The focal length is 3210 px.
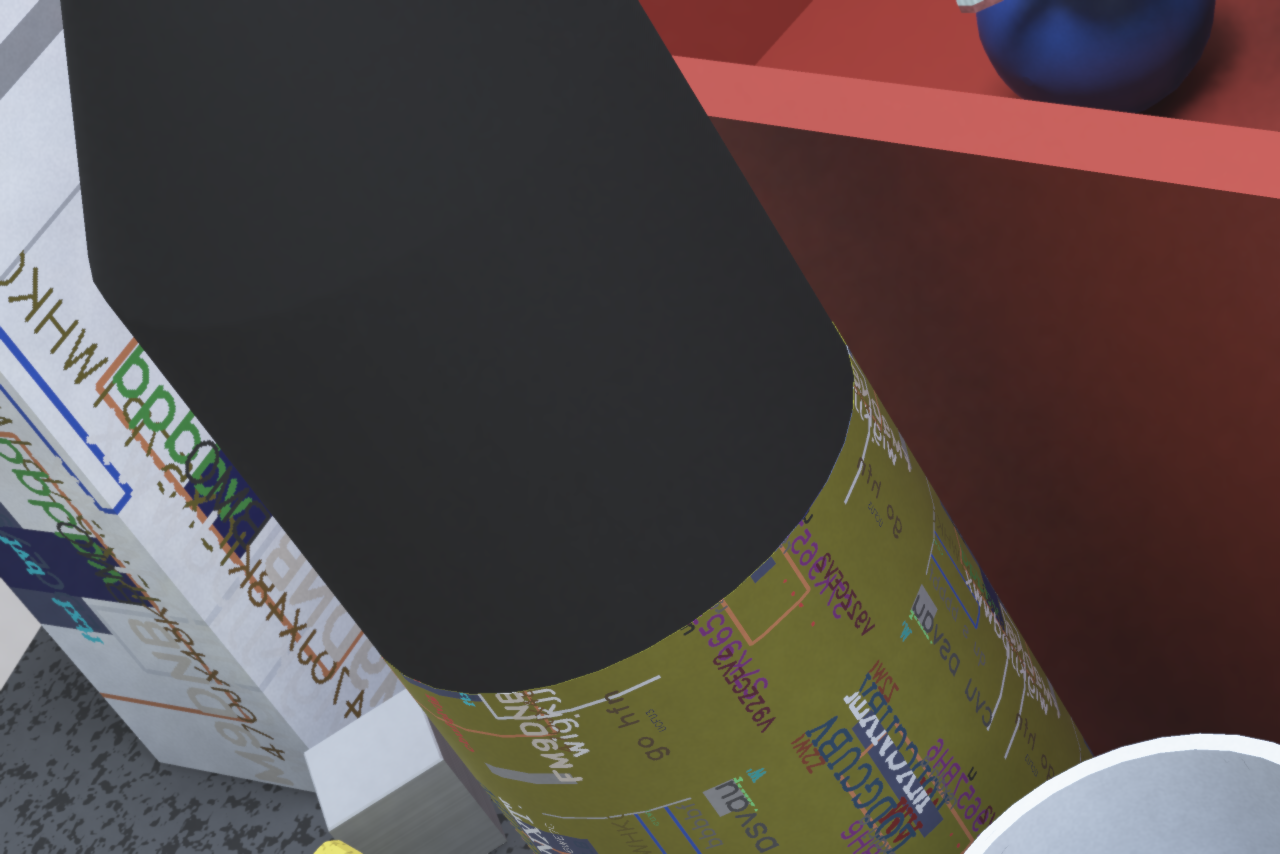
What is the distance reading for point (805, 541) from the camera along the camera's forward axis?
1.556 feet

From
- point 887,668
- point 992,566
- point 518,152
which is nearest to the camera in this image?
point 518,152

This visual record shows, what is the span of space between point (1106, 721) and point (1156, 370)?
12.9 centimetres

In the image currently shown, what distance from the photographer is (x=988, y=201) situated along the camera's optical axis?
50.0 cm

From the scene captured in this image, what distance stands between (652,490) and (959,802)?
0.284 ft

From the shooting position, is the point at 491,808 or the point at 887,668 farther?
the point at 491,808

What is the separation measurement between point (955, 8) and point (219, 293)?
1.473ft

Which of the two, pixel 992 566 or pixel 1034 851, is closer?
pixel 1034 851

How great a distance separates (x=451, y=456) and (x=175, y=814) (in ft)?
1.121

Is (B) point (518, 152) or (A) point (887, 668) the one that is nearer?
(B) point (518, 152)

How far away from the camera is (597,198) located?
1.434 ft

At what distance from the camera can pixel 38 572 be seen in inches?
28.69

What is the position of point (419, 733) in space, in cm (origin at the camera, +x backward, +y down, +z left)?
(-69.2, 6.6, 4.8)

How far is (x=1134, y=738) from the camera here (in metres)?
0.614

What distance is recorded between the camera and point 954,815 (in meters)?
0.506

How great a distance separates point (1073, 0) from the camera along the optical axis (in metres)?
0.740

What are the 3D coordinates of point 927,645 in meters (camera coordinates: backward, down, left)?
(-0.497, 0.034, -0.044)

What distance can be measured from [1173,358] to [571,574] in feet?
0.348

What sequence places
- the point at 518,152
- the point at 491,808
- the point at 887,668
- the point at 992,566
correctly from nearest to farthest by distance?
the point at 518,152 → the point at 887,668 → the point at 992,566 → the point at 491,808

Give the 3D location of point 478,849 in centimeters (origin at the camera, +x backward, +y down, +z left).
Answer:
(-69.7, 9.2, 3.5)

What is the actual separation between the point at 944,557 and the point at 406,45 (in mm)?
133

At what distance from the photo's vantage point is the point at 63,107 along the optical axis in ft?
2.181

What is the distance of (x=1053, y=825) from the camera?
0.494m
